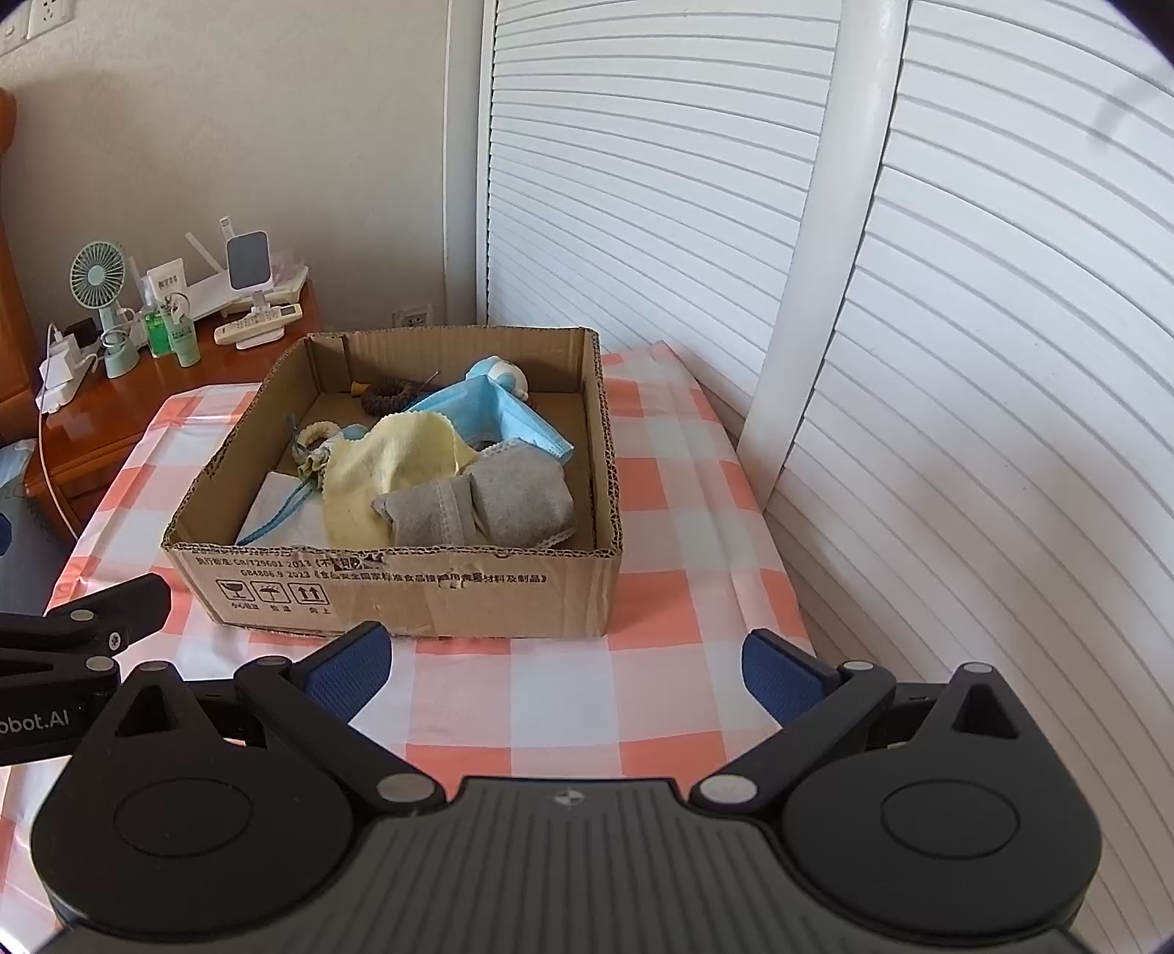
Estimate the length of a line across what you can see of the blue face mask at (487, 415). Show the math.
True size ≈ 10.0 cm
Opposite edges: (442, 389), (565, 462)
Size in the image = √((565 - 442)² + (462 - 389)²) = 143 px
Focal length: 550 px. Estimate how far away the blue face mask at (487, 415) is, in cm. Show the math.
Distance from the camera = focal length × true size / size in the image = 550 × 10.0 / 143 = 38.5 cm
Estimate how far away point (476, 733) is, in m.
0.27
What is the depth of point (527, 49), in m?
0.60
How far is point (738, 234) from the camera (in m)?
0.42
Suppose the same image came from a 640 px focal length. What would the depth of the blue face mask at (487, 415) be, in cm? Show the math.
Distance from the camera = focal length × true size / size in the image = 640 × 10.0 / 143 = 44.8 cm
